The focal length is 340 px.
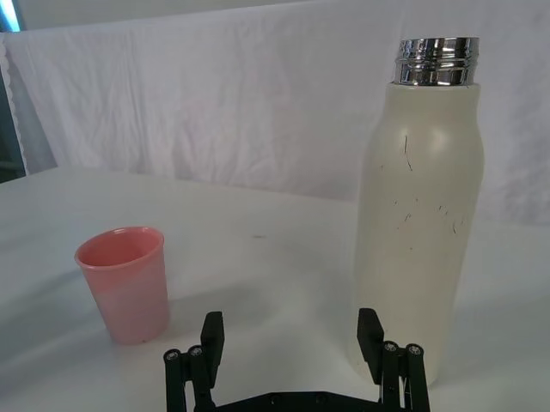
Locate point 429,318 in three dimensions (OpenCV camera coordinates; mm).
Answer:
(95, 68, 213)

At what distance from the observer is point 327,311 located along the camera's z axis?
32.3 centimetres

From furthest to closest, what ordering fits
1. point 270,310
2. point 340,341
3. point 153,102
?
point 153,102, point 270,310, point 340,341

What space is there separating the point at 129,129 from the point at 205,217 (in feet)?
1.314

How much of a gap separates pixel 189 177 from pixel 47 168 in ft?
1.677

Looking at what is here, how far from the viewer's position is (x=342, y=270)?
38.2 cm

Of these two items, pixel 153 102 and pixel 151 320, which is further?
pixel 153 102

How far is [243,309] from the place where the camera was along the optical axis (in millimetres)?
328

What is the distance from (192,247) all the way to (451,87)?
0.355 metres

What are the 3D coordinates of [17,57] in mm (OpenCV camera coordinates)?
(-659, -390, 847)

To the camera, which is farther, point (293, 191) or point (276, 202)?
point (293, 191)

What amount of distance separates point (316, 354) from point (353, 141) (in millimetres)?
398

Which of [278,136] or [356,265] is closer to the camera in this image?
[356,265]

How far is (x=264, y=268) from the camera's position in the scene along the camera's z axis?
392 millimetres

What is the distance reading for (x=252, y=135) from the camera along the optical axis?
65.8 centimetres

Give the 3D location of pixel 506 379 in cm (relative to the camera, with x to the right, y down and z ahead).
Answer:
(16.7, 12.4, 24.6)

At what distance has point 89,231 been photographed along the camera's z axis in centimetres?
49.5

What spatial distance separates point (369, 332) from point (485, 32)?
0.485 metres

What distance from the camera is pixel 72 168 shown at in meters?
0.825

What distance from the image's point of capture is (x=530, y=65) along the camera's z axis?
1.472 ft

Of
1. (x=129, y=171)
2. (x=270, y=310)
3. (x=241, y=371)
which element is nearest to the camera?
(x=241, y=371)

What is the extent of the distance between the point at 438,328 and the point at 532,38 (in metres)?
0.437

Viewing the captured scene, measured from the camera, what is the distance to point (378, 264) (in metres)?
0.212
